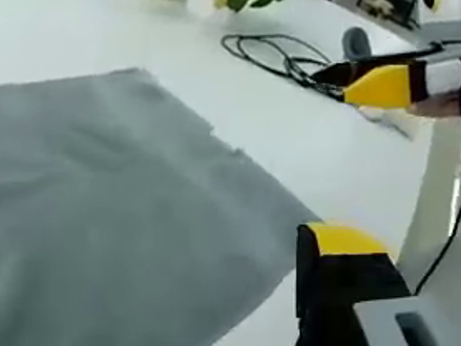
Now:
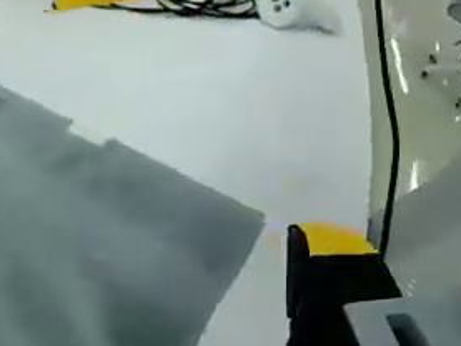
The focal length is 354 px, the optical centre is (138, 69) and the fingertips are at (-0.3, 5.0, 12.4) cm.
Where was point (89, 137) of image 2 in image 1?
[225, 142]
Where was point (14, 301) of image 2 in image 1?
[153, 231]
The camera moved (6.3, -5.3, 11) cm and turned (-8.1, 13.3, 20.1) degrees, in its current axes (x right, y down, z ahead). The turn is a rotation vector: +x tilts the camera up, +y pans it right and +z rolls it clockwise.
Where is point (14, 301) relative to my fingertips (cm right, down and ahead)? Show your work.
Same point in image 1: (153, 231)
Lens distortion: too large to triangulate
Depth ≈ 17.7 cm
Right of the camera ≈ -7.8 cm
Down from the camera ≈ 14.6 cm
Offset = (right, down, depth) − fingertips = (-7.8, 14.6, 17.7) − (-0.3, 5.0, 12.4) = (-7.5, 9.6, 5.3) cm
Is that point where the fingertips would close? no
